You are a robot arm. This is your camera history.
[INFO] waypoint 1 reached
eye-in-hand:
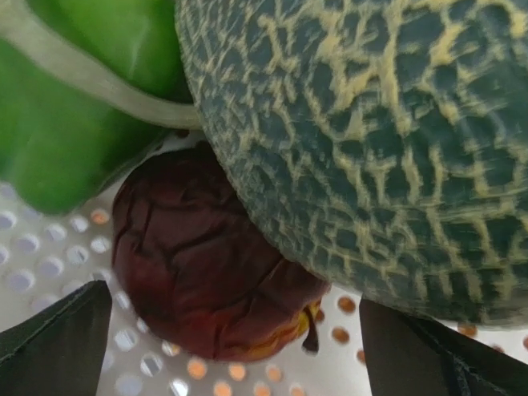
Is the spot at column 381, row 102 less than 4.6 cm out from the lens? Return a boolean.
false
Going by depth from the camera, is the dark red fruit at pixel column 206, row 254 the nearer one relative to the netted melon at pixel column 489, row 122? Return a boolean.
false
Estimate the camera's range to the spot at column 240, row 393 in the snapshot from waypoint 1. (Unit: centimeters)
16.0 cm
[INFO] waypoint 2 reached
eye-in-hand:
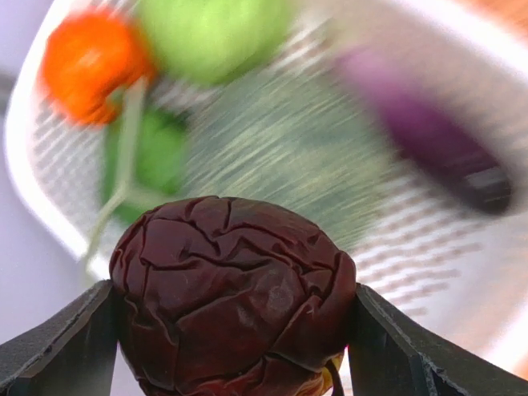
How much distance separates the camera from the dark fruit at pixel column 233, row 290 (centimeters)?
11.5 cm
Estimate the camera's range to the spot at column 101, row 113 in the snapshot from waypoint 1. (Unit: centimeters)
13.7 cm
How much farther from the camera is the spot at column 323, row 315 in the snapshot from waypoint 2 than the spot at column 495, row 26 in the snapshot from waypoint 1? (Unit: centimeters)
5.4 cm
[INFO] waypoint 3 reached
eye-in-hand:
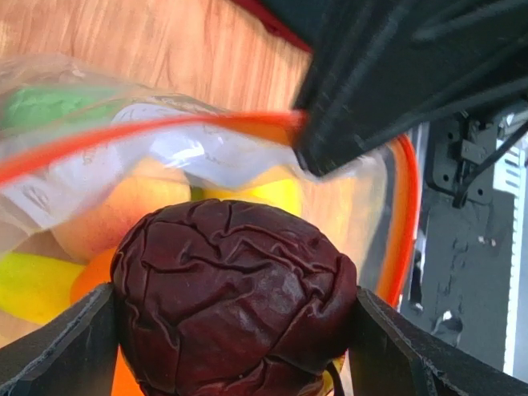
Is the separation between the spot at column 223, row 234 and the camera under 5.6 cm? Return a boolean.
false
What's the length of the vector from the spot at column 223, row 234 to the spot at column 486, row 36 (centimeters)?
7.5 cm
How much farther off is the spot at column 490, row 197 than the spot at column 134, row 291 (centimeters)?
35.5 cm
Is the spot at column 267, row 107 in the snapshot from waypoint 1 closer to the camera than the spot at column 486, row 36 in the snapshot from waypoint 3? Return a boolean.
true
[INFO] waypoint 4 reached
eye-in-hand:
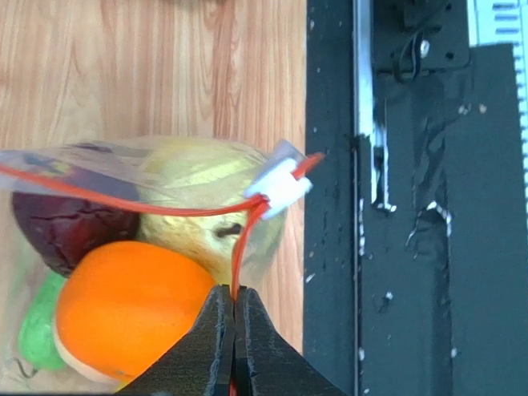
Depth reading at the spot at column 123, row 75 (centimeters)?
41.4 cm
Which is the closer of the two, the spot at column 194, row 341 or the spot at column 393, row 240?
the spot at column 194, row 341
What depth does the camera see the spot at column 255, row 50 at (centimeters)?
41.6 cm
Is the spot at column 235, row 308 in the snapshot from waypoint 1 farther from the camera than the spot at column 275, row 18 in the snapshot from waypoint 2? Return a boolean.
false
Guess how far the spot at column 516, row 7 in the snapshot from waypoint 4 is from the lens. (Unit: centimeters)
41.2 cm
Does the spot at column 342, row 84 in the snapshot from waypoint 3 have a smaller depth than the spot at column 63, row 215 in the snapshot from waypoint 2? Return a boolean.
true
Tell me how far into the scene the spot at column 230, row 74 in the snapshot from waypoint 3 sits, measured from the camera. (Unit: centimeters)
39.6 cm
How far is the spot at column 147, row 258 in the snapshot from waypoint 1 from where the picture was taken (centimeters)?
14.0 cm
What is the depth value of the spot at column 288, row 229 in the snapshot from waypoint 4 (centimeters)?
38.0 cm
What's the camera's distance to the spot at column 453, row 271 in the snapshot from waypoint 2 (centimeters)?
34.0 cm
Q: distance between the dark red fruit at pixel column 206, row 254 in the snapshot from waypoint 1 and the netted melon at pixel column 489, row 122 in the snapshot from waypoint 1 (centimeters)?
8.3 cm
